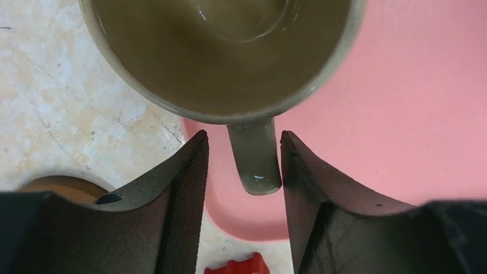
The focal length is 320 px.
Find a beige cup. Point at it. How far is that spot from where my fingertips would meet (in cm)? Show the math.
Where the fingertips would meet: pixel (244, 139), depth ≈ 14.9 cm
Beige cup: pixel (222, 2), depth ≈ 15.9 cm
Forward = object depth − fingertip depth = 15.9 − 14.9 = 1.0 cm
Right of the fingertips ≈ -1.1 cm
Down from the fingertips ≈ -6.7 cm
Straight-line distance = √(forward² + right² + down²) = √(1.0² + (-1.1)² + (-6.7)²) = 6.9 cm
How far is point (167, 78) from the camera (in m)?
0.113
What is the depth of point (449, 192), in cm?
20.2
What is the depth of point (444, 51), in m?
0.176
